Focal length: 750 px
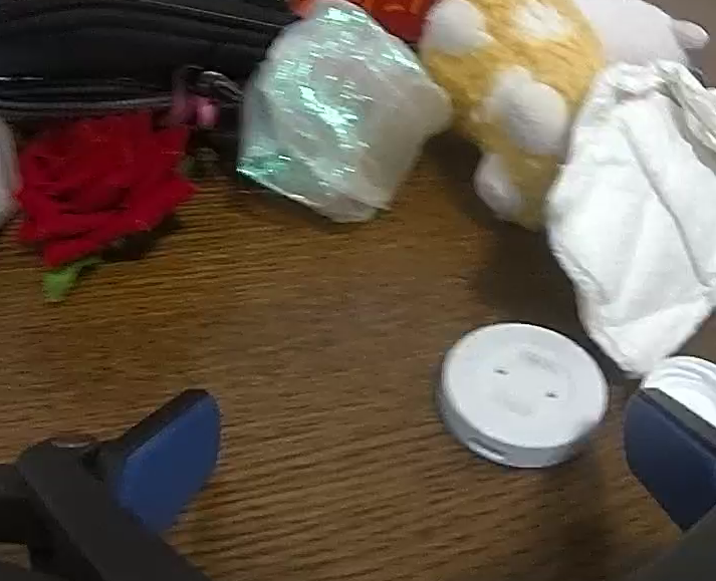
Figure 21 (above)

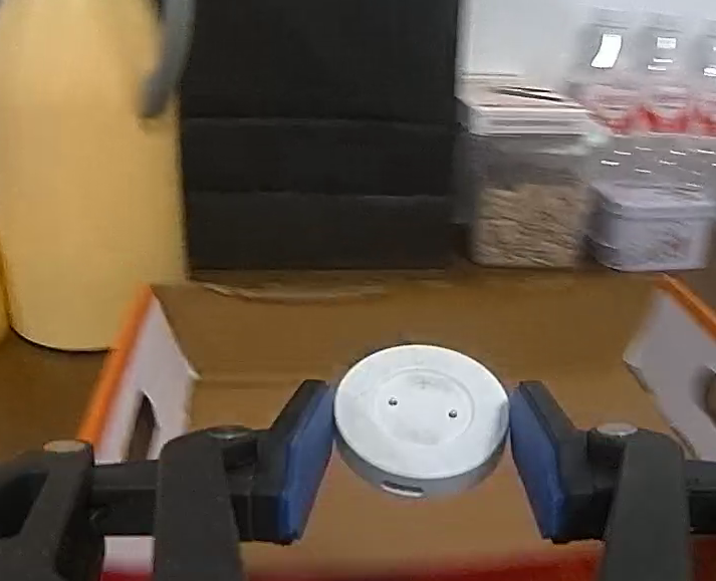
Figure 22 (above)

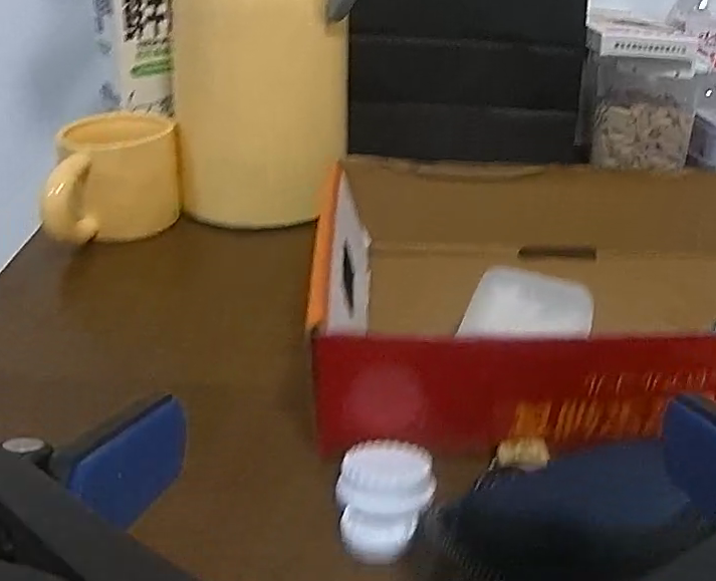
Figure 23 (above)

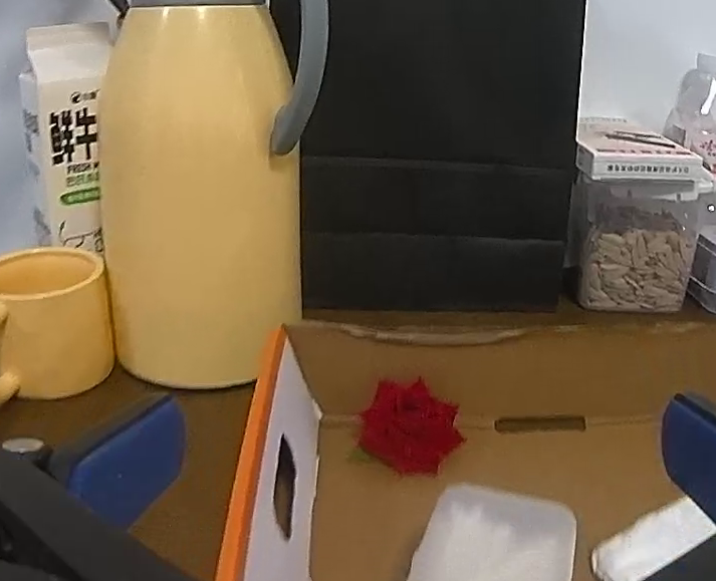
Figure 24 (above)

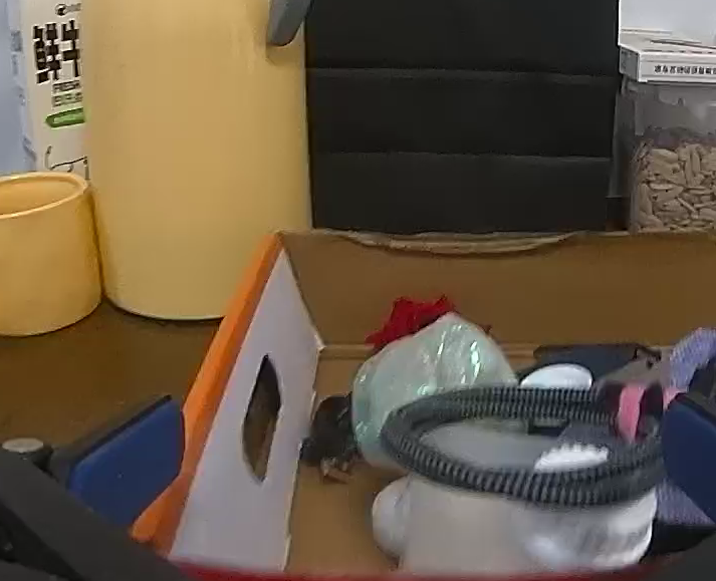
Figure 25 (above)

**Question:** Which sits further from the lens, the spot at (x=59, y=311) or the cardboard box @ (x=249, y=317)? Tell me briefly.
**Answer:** Probably the spot at (x=59, y=311).

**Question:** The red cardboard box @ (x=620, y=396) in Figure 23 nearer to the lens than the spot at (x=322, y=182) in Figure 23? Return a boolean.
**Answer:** true

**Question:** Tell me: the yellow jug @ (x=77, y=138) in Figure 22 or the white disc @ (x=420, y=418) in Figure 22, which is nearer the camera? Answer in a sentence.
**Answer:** That's the white disc.

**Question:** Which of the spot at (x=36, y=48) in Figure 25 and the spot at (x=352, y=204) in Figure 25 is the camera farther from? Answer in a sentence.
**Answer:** The spot at (x=352, y=204) in Figure 25, it's more distant.

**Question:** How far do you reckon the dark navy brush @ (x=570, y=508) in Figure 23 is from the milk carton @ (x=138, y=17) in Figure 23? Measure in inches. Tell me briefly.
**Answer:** Best guess: 21.0 inches.

